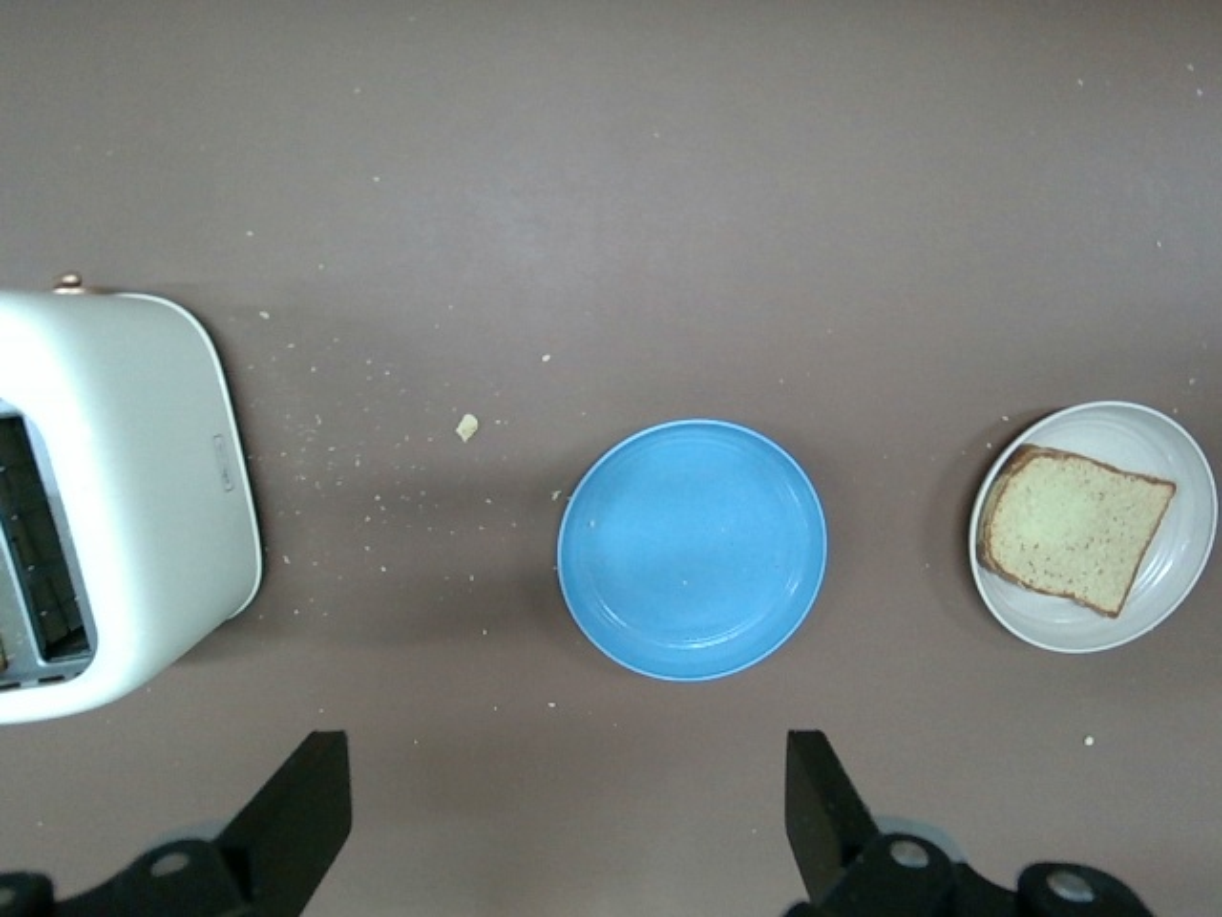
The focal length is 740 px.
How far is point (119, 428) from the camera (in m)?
0.379
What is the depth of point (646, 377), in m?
0.538
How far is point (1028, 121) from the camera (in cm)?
52.4
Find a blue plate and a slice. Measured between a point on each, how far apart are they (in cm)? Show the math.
Blue plate: at (694, 530), depth ≈ 55.6 cm
Slice: at (1072, 520), depth ≈ 56.2 cm
Gap across the image ≈ 29.1 cm
Depth gap = 56.2 − 55.6 = 0.6 cm
Distance = √(gap across the image² + depth gap²) = √(29.1² + 0.6²) = 29.1 cm
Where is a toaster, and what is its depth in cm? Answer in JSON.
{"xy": [134, 553], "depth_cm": 38.2}
